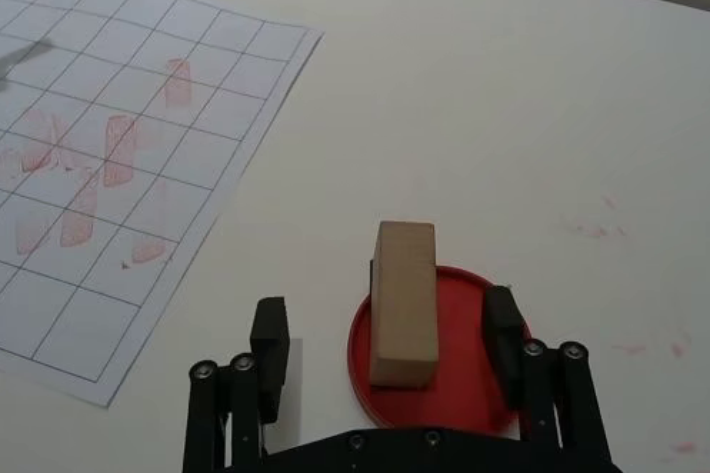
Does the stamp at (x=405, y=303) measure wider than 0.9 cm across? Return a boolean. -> True
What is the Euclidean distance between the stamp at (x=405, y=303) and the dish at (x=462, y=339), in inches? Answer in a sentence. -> The stamp at (x=405, y=303) and the dish at (x=462, y=339) sit about 1.5 in from each other.
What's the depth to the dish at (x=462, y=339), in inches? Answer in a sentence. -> The z-distance from the camera to the dish at (x=462, y=339) is 7.8 in.
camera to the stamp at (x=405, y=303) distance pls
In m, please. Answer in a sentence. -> The stamp at (x=405, y=303) lies at roughly 0.172 m from the camera.
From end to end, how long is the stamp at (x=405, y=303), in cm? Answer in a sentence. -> From one end to the other, the stamp at (x=405, y=303) is roughly 5.3 cm.
